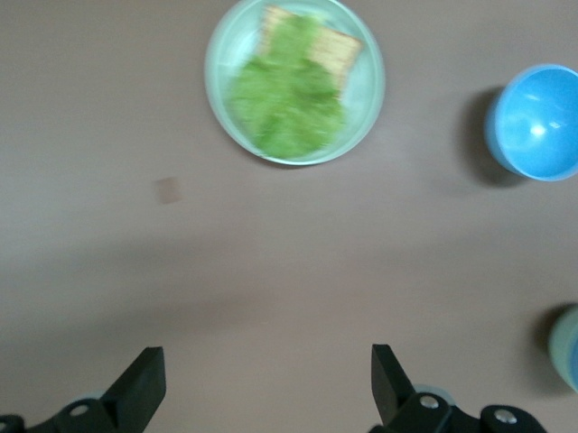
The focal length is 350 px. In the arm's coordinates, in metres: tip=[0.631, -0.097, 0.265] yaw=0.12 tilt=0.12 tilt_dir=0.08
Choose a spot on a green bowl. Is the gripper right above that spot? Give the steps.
Green bowl: pixel (233, 42)
Where the gripper would land: (258, 250)
Gap right in the image ≈ -0.021 m
Gap up in the image ≈ 0.242 m
Image right, in the arm's axes = (cos(yaw), sin(yaw)) = (cos(0.12), sin(0.12)) = (0.993, 0.120)
Image up, in the arm's axes = (-sin(yaw), cos(yaw)) = (-0.120, 0.993)
Move = gap right · image right + gap up · image up = -0.021 · (0.993, 0.120) + 0.242 · (-0.120, 0.993) = (-0.050, 0.238) m
Goal = tip + move = (0.631, -0.097) + (-0.050, 0.238) = (0.581, 0.141) m
Distance to move = √((-0.050)² + 0.238²) = 0.243 m
Lined up (within 0.02 m)? 0.243 ≥ 0.02, so no
